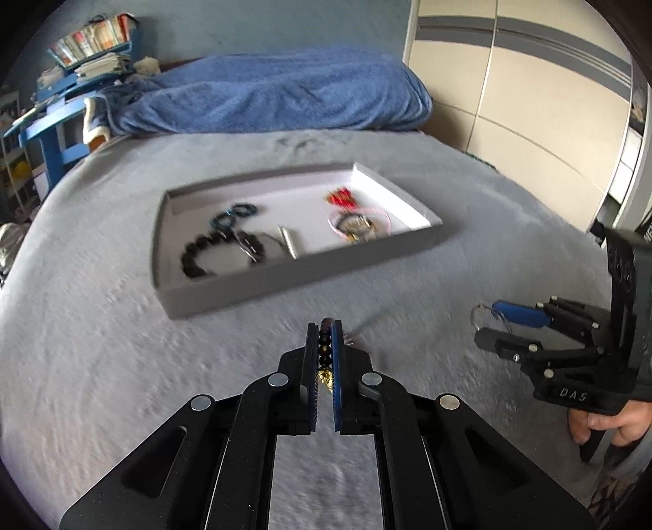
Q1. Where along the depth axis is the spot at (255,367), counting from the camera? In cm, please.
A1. About 15.6 cm

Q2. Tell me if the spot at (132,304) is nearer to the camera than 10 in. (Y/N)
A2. Y

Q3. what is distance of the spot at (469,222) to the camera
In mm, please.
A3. About 355 mm

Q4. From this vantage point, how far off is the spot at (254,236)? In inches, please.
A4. About 9.7 in

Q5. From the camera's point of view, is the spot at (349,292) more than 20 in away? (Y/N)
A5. N

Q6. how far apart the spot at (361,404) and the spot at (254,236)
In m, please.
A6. About 0.209 m

